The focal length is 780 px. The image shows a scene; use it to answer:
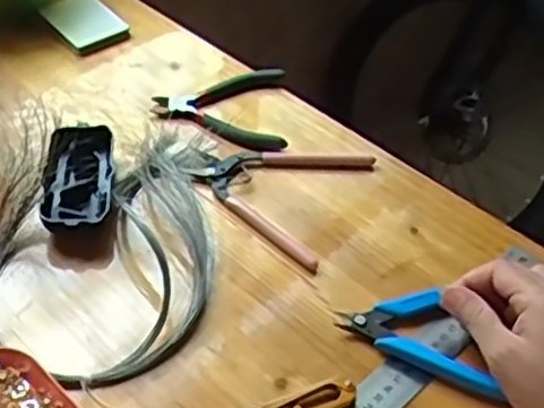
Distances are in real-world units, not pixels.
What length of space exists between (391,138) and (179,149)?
3.359 ft

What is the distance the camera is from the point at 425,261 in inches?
23.30

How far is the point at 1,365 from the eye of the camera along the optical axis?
484 millimetres

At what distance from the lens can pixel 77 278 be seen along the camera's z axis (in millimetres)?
555

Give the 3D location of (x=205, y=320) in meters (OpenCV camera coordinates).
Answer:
(-0.047, 0.081, 0.544)

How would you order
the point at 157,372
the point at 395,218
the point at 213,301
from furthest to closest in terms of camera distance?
the point at 395,218 → the point at 213,301 → the point at 157,372

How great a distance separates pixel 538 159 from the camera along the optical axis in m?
1.305

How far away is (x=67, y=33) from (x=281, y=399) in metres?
0.451

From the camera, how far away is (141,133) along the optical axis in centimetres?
66.6

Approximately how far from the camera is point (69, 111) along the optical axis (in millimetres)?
692

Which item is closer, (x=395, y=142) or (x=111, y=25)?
(x=111, y=25)

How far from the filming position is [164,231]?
0.576 metres

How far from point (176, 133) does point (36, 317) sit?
0.709 feet

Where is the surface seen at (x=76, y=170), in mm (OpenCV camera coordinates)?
(-153, -27, 600)

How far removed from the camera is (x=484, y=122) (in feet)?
4.627

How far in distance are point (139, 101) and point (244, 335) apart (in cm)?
27.1

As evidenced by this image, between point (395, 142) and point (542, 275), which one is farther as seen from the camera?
point (395, 142)

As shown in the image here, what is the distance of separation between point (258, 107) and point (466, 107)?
80.8 cm

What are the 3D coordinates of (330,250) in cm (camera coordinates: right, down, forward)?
(4.3, 3.4, 58.6)

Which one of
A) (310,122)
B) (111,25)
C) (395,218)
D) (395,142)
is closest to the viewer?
(395,218)

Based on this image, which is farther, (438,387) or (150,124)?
(150,124)

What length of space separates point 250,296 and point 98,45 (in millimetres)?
339

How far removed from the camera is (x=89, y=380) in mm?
485
